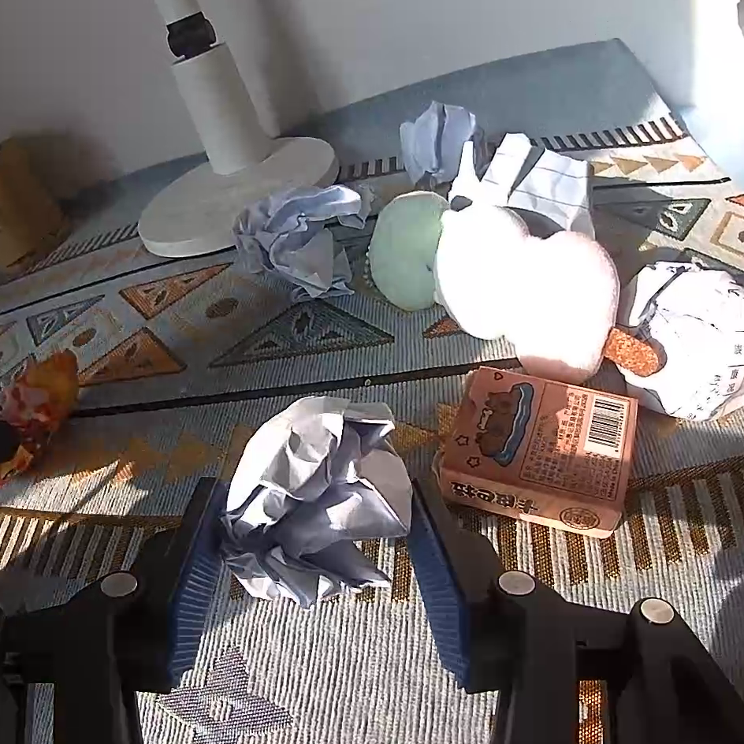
Input: If a caption for this image read 'the crumpled paper ball is on the right, the plush toy is on the left', would the caption contain an error?
Output: yes
Input: Pulled directly away from the camera, would the crumpled paper ball lead the way ahead of the plush toy?
Output: no
Input: Would the plush toy have to shift left in the image to move horizontally toward the crumpled paper ball?
Output: yes
Input: Would the plush toy need a longer hook than the crumpled paper ball to pull it in to the camera?
Output: yes
